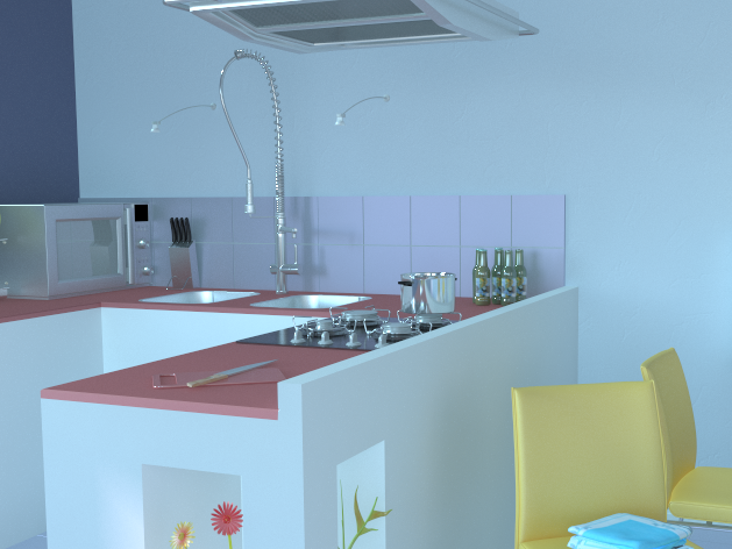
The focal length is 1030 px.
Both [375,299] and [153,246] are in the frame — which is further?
[153,246]

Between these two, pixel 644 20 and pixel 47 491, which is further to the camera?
pixel 644 20

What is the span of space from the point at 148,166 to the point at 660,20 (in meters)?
2.15

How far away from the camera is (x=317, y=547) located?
6.22 ft

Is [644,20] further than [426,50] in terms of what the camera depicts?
No

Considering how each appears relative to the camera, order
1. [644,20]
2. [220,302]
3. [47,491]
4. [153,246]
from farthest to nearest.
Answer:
[153,246] > [220,302] > [644,20] > [47,491]

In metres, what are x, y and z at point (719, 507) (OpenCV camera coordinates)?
(0.86, 0.56, 2.45)

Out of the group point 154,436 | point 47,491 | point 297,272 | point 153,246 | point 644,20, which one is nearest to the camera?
point 154,436

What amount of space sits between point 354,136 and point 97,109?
1226 millimetres

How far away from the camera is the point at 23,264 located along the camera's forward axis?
387 centimetres

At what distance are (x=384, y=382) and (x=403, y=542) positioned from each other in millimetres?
383

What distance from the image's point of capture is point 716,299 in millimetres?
3396

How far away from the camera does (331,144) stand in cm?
398

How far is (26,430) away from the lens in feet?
11.3

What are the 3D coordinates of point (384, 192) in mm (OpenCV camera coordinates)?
(71, -309, 3895)

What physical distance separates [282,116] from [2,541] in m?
1.84

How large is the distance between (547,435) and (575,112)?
1609 millimetres

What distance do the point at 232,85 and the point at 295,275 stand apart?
80cm

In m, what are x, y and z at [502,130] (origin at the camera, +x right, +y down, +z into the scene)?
(0.49, -0.51, 3.67)

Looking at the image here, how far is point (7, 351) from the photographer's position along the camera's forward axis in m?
3.36

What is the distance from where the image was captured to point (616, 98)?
349 centimetres

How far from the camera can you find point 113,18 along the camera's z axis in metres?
4.38

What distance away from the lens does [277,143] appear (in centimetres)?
393
